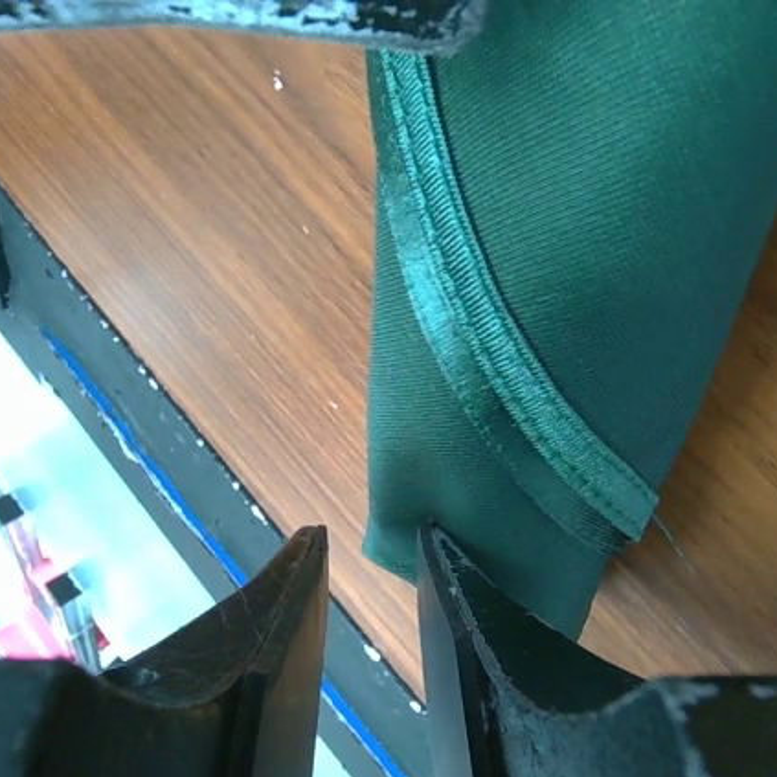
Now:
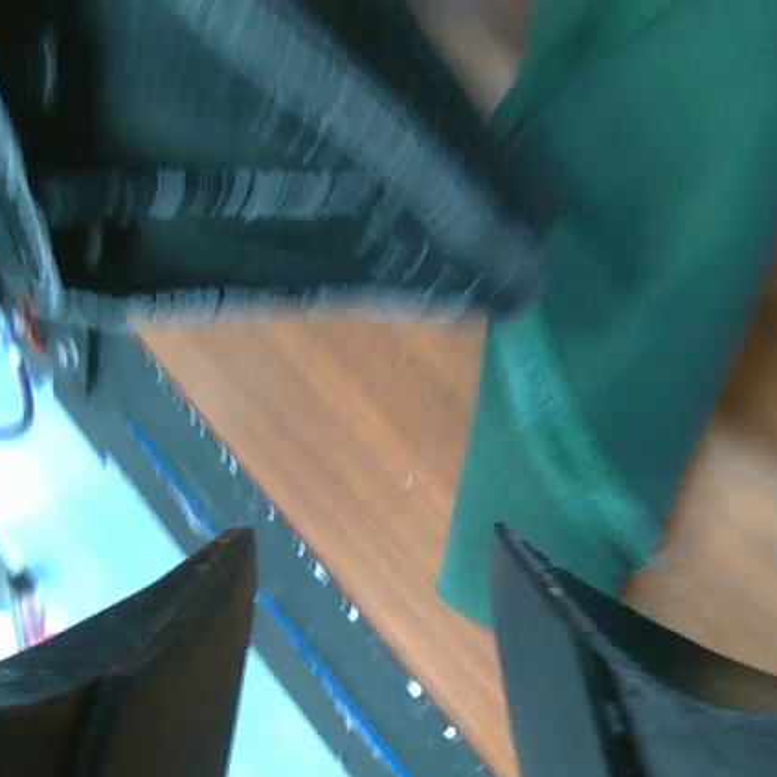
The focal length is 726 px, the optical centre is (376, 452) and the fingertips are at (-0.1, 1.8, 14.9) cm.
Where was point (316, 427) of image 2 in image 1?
[224, 333]
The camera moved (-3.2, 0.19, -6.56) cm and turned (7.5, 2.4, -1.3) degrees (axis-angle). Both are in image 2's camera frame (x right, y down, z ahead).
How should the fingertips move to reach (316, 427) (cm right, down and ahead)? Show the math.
Same point in image 1: (224, 333)
Lens distortion: small
Without the rotation = (224, 333) rotated by (-7.5, -2.4, 1.3) degrees = (196, 425)
Parallax in x = 196 - 316 = -120 px
Pixels from centre = 196 - 376 = -180 px
Depth = (focal length * move right - pixels from centre * move ahead) / parallax = (726 * (-3.2) - (-180) * (-6.56)) / (-120) = (-2323.2 - 1180.8) / (-120) = -3504 / (-120) = 29.2 cm
Right of the camera = (x - centre x) * depth / focal length = (316 - 376) * 29.2 / 726 = -2.4 cm
Down from the camera = (y - centre y) * depth / focal length = (427 - 452) * 29.2 / 726 = -1.0 cm
Offset = (right, down, depth) - fingertips = (-2.4, -1.0, 29.2) - (-0.1, 1.8, 14.9) = (-2.3, -2.8, 14.3) cm
Between the fingers? no
